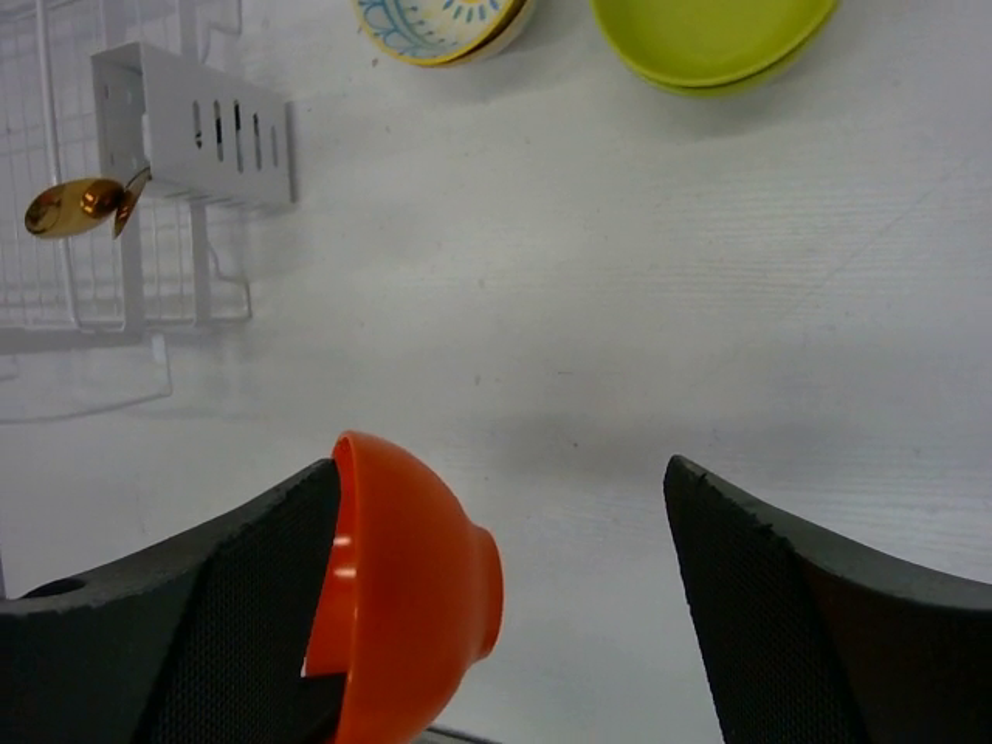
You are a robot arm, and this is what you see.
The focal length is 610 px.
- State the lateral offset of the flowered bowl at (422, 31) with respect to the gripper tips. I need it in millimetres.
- 51 millimetres left.
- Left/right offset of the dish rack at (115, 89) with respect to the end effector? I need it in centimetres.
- 24.5 centimetres left.
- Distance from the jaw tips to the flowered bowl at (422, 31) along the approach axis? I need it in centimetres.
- Roughly 31.6 centimetres.
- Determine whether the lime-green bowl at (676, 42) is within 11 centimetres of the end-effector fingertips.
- No.
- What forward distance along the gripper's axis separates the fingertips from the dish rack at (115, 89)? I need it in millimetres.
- Roughly 299 millimetres.
